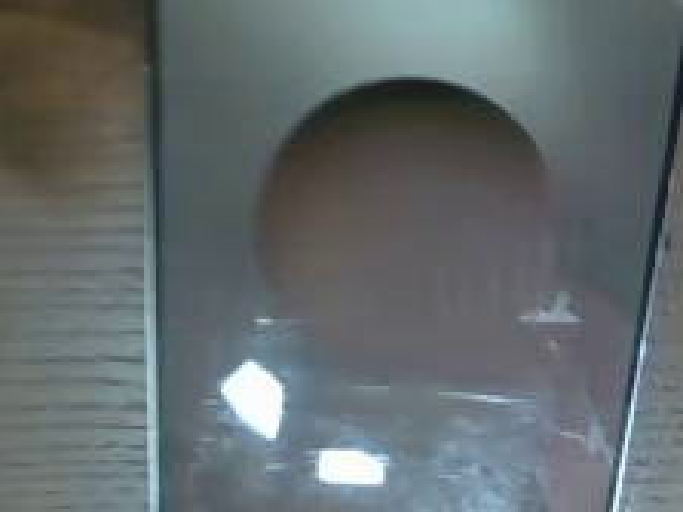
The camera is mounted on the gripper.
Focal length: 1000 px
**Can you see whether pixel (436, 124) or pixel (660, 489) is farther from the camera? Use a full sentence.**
Given pixel (436, 124) and pixel (660, 489), the farther one from the lens is pixel (660, 489).

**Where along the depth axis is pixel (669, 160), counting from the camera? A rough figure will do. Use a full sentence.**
Pixel (669, 160) is at a depth of 15 centimeters.

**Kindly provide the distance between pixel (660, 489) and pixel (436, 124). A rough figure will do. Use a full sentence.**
Measured point to point, pixel (660, 489) and pixel (436, 124) are 8 centimeters apart.

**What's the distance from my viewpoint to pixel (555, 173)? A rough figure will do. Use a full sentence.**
The camera sees pixel (555, 173) at a depth of 15 centimeters.

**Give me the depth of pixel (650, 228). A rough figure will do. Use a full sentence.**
The camera sees pixel (650, 228) at a depth of 15 centimeters.

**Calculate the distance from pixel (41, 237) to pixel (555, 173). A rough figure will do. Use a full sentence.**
From pixel (41, 237) to pixel (555, 173) it is 8 centimeters.

